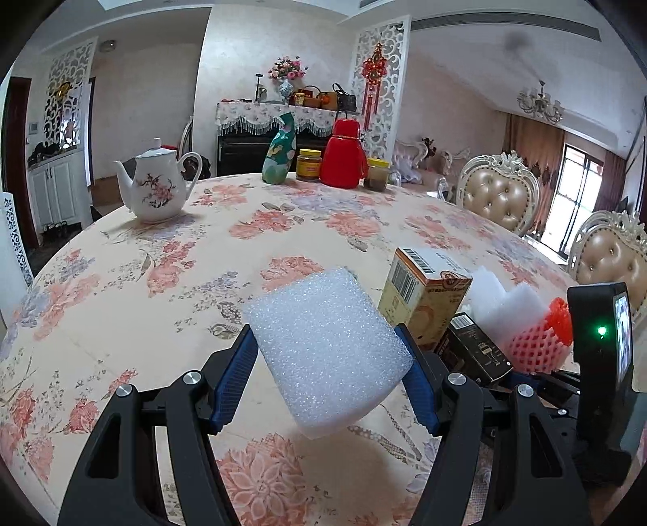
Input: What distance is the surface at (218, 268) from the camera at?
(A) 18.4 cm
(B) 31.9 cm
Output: B
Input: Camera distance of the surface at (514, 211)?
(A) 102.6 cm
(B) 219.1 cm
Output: A
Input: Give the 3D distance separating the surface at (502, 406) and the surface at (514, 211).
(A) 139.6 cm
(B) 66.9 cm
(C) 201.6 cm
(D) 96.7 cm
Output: A
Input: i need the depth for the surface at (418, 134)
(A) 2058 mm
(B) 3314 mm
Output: B
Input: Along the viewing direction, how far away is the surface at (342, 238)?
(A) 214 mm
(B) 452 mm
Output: B
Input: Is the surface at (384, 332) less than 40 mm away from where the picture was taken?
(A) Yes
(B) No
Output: B
